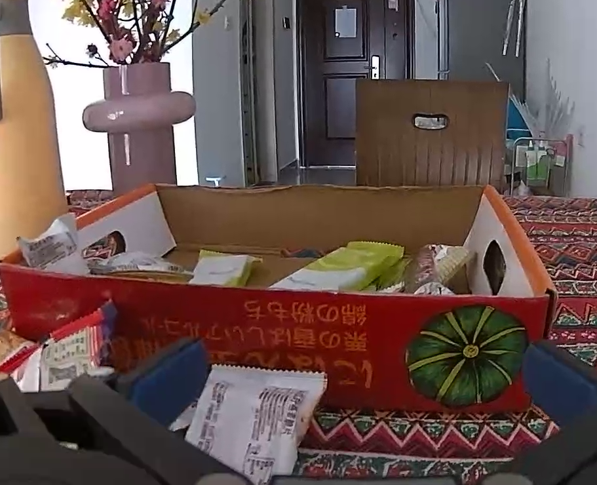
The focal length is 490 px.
| pixel (211, 453) distance from viewpoint | 0.199 m |
| pixel (82, 320) distance from viewpoint | 0.241 m |
| viewer distance to pixel (158, 99) | 0.552 m |
| less depth (pixel (512, 412) vs pixel (126, 265)) | pixel (512, 412) |
